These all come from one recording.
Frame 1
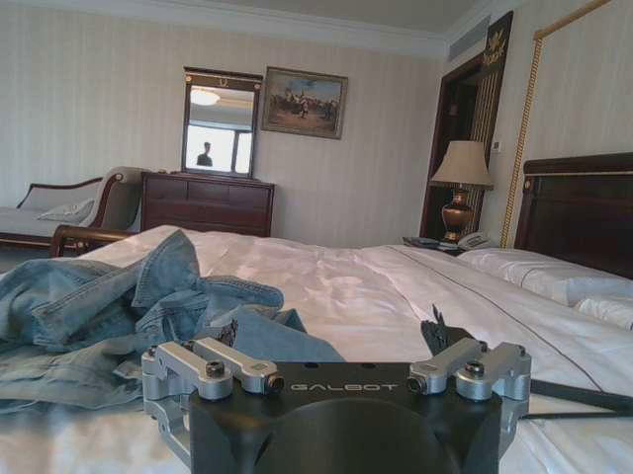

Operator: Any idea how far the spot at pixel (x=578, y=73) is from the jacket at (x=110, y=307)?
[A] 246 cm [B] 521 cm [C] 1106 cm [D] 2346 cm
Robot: [A] 246 cm
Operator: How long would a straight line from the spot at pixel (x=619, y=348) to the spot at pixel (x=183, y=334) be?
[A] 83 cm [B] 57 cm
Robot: [A] 83 cm
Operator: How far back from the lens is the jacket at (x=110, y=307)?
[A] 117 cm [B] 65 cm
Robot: [B] 65 cm
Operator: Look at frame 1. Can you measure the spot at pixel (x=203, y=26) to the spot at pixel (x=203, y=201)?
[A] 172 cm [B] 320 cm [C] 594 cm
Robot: [A] 172 cm
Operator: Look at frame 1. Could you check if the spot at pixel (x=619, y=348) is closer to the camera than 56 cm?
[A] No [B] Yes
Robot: [A] No
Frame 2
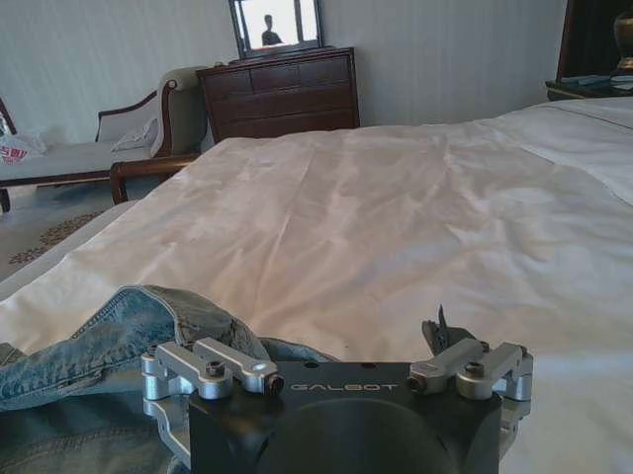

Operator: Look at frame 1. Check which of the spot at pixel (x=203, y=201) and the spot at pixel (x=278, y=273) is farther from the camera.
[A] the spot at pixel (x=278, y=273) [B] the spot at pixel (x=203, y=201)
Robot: [B] the spot at pixel (x=203, y=201)
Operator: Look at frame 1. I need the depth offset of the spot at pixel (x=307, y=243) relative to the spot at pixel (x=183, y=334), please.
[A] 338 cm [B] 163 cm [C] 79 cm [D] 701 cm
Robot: [A] 338 cm
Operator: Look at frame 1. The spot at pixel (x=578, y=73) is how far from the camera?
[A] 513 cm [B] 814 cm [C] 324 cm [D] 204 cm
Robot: [D] 204 cm
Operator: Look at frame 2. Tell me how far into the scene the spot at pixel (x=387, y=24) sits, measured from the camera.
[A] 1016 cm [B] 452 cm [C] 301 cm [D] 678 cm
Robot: [C] 301 cm
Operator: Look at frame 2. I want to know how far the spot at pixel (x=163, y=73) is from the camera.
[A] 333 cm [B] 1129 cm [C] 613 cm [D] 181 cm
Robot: [A] 333 cm
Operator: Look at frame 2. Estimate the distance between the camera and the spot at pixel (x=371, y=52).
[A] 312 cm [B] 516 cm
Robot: [A] 312 cm
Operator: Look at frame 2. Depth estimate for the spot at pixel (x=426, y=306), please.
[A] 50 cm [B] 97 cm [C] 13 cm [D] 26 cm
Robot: [A] 50 cm
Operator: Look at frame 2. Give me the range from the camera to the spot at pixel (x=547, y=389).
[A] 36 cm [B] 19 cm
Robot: [A] 36 cm
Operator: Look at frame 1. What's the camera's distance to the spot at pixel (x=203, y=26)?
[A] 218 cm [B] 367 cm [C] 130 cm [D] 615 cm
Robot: [B] 367 cm
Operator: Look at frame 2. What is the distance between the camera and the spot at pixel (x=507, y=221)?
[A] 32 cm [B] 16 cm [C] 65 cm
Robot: [C] 65 cm
